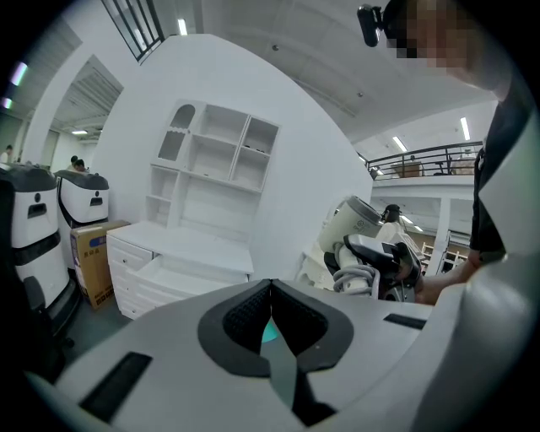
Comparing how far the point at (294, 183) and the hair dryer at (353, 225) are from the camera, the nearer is the hair dryer at (353, 225).
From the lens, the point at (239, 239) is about 1281 millimeters away.
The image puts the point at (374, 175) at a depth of 3888 millimeters.
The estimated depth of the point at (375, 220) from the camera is 175 millimeters.
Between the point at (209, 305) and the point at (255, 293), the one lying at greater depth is the point at (255, 293).
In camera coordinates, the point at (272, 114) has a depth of 1196 millimeters.
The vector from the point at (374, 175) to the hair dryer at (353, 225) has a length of 5540 millimeters.
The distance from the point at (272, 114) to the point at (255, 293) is 1635 millimeters.
